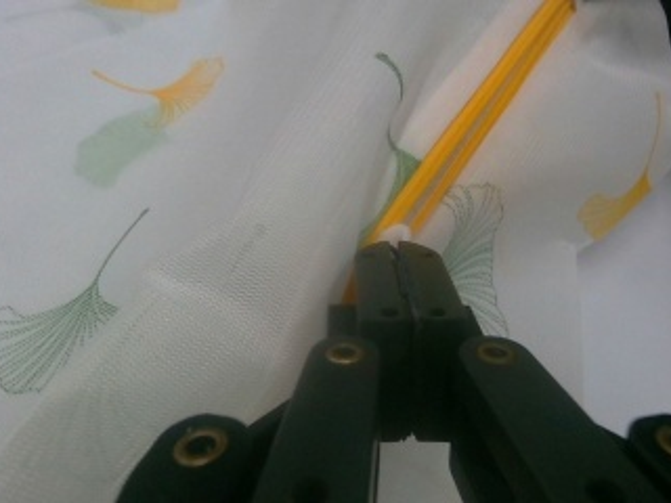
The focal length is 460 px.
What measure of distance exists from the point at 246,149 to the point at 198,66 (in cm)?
6.5

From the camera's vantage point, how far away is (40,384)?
11.8cm

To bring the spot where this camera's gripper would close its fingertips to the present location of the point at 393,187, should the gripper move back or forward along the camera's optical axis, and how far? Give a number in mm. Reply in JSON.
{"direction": "forward", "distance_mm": 37}

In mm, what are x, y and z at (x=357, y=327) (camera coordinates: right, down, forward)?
(4, 13, 80)

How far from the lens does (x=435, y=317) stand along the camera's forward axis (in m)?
0.078

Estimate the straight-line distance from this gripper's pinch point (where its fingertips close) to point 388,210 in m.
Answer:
0.037

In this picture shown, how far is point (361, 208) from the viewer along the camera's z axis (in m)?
0.143

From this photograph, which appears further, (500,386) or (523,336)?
(523,336)

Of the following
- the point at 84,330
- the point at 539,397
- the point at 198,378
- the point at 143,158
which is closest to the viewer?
the point at 539,397

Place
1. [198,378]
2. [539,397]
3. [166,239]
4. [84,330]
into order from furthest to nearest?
[166,239] → [84,330] → [198,378] → [539,397]

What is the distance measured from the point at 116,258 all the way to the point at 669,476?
14.9 centimetres

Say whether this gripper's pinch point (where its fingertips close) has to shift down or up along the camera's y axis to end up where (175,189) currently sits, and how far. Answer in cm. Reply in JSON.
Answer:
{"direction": "up", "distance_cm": 3.0}

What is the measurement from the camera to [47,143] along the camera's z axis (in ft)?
0.572

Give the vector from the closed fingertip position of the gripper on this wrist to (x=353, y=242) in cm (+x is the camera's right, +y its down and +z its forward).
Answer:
(-0.8, -0.9, 2.5)

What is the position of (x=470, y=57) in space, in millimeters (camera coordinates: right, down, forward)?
(49, -70, 162)

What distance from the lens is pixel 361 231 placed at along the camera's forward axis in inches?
5.53

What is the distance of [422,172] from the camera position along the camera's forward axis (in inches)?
5.84

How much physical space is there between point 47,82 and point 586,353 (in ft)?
0.801

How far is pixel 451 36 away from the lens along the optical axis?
162 millimetres

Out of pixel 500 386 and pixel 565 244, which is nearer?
pixel 500 386

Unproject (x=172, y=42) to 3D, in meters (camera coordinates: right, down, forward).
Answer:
(-0.083, -0.107, 0.234)

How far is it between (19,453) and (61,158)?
4.54 inches

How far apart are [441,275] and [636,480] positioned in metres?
0.051

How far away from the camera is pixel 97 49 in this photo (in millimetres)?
218

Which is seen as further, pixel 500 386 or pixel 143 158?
pixel 143 158

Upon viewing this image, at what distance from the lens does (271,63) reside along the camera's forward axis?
0.241 meters
